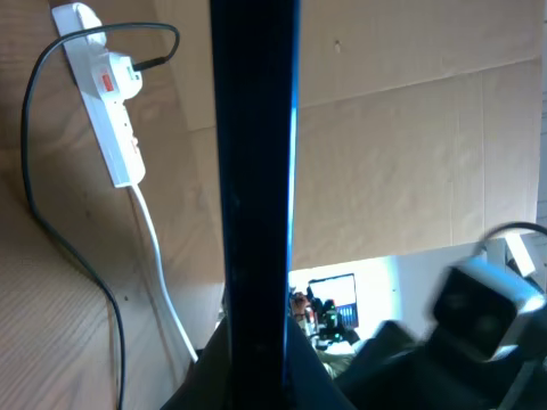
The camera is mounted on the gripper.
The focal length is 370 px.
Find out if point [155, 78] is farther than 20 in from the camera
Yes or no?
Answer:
Yes.
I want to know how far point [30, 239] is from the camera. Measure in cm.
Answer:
~29.3 cm.
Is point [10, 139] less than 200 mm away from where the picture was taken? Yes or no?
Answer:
No.
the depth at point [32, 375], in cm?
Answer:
~26.8 cm.
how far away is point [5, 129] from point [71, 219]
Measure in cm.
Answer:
~10.1 cm.
